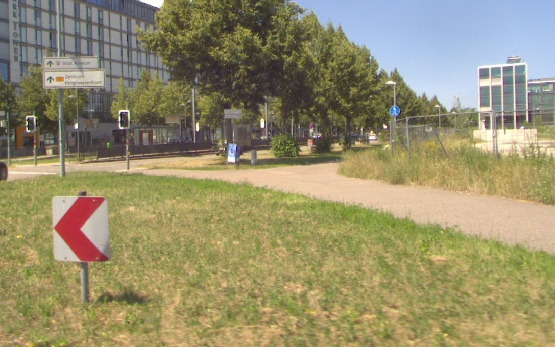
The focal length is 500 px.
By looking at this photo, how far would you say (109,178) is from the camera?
19.4 meters

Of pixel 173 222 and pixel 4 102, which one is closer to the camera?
pixel 173 222

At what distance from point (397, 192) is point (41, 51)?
76.6 meters

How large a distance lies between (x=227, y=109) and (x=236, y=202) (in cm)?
2016

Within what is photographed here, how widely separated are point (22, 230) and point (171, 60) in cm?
2068

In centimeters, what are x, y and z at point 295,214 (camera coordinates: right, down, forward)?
(31, 67, 898)

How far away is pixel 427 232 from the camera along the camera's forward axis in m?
7.26

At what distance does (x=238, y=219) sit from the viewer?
8265 mm

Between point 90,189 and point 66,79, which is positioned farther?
point 66,79

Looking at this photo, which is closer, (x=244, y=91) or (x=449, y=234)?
(x=449, y=234)

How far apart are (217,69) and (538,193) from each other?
2129cm

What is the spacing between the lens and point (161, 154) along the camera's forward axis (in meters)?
43.8

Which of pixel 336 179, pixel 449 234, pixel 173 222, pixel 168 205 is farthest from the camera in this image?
pixel 336 179

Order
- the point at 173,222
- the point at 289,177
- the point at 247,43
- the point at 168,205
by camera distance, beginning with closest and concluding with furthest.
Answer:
the point at 173,222 → the point at 168,205 → the point at 289,177 → the point at 247,43

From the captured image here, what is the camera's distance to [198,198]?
38.7ft

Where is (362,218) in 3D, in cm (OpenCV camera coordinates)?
(135, 68, 830)

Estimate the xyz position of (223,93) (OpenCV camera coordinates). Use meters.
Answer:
(-2.94, -4.21, 26.88)

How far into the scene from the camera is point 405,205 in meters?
11.0

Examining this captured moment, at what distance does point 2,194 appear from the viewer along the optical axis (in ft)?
38.6

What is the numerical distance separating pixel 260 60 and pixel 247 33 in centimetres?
214

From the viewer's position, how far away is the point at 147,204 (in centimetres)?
1075

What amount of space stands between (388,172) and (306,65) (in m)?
26.2

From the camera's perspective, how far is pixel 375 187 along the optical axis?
1476 cm
